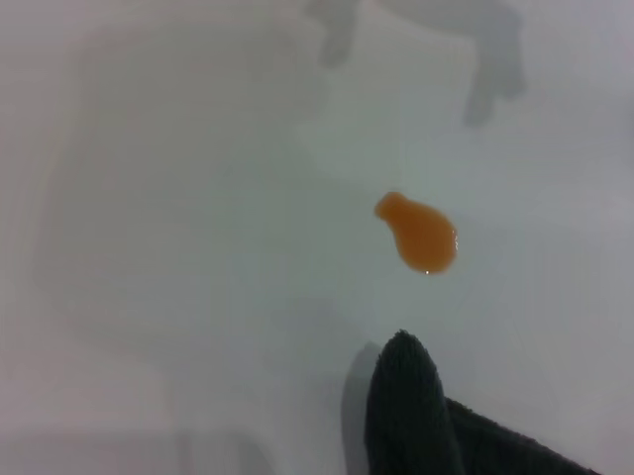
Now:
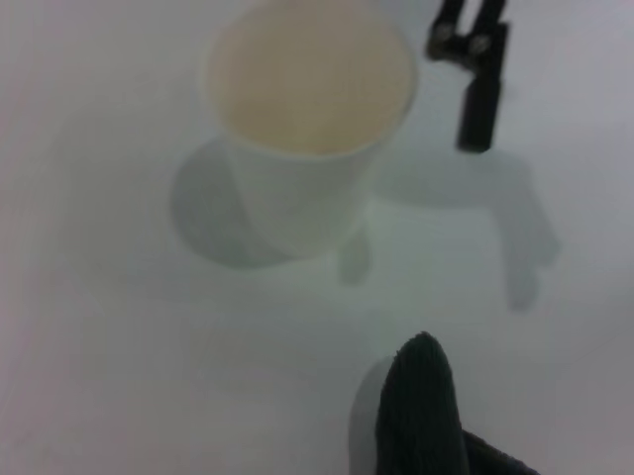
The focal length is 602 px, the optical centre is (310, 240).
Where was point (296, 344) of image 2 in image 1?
[344, 55]
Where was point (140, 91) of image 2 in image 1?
out of view
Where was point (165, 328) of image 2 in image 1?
[241, 13]
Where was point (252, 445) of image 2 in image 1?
[292, 109]
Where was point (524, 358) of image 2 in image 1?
[526, 116]
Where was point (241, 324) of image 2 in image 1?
[302, 28]
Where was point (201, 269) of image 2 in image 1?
out of view
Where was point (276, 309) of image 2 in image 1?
[334, 27]
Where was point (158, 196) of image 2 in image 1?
out of view
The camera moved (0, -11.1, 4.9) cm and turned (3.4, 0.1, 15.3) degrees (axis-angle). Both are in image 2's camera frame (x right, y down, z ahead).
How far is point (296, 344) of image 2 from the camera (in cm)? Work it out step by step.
Same point in image 1: (344, 55)
Lens distortion: small
With the camera's turn undone = (344, 55) rotated by (-3.4, -0.1, -15.3) degrees = (298, 91)
Disparity in y = 91 - 344 = -253 px
Pixels from centre = 91 - 240 = -149 px
Depth = (focal length * move down - pixels from centre * move ahead) / disparity = (602 * (-11.1) - (-149) * 4.9) / (-253) = (-6682.2 - (-730.1)) / (-253) = -5952.1 / (-253) = 23.5 cm
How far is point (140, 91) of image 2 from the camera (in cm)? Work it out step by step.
Same point in image 1: out of view, so can't triangulate
Depth ~ 29.7 cm
